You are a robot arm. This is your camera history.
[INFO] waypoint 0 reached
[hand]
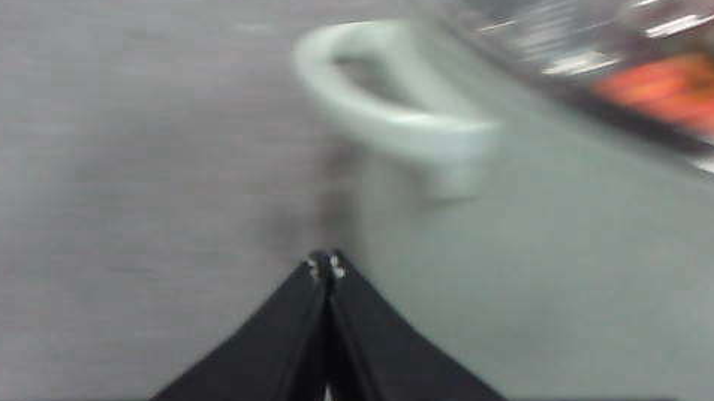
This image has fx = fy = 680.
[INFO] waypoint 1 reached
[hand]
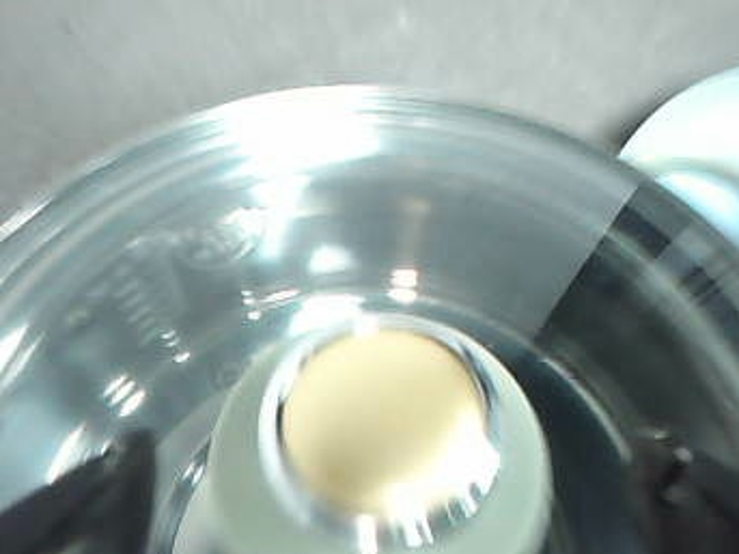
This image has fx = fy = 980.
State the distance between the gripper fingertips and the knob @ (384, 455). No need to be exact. 5 cm.
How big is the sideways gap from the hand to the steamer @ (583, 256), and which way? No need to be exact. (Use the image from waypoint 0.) Right: 7 cm.
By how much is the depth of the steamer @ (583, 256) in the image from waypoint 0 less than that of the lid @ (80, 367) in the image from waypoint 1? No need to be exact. 10 cm.
